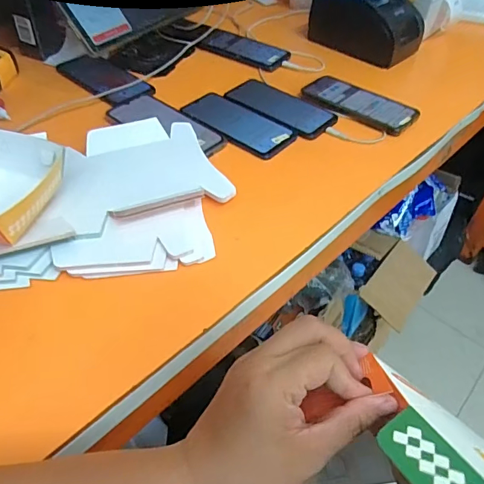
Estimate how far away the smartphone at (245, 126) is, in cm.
63.2
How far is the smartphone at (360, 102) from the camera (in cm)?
67.7
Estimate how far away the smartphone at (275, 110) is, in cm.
66.5
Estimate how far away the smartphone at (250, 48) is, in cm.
78.6
